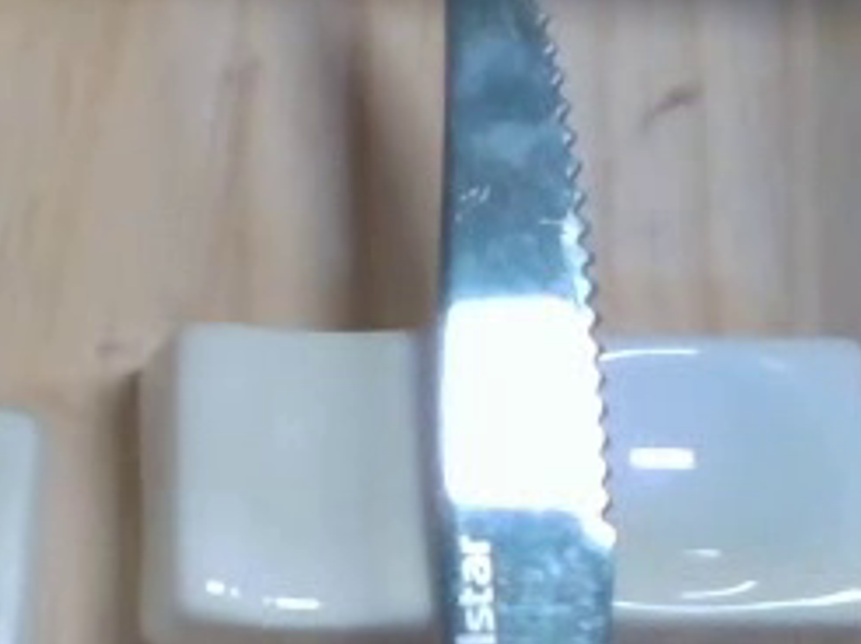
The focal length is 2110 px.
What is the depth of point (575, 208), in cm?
21.0
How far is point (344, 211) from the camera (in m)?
0.226
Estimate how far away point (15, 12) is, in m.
0.227
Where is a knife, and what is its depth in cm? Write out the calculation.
Location: (523, 477)
Opposite edges: (435, 563), (610, 559)
Size in the image = √((610 − 435)² + (563 − 559)²) = 175 px
True size ≈ 1.7 cm
Distance = focal length × true size ÷ size in the image = 2110 × 1.7 ÷ 175 = 20.5 cm
